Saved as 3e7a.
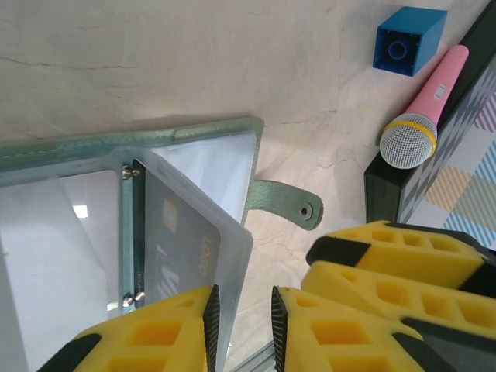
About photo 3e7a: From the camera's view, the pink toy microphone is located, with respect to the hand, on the right.
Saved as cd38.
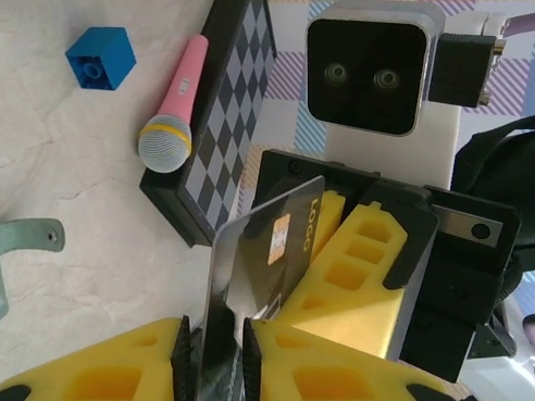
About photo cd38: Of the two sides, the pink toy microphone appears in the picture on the left.
